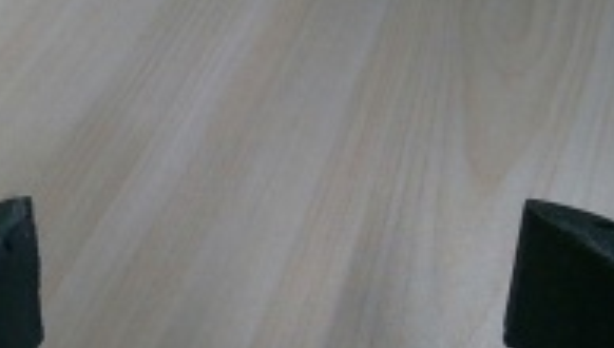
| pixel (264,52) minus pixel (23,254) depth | 4 inches |
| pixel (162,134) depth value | 6 inches |
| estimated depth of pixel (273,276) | 6 inches |
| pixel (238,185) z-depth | 6 inches |
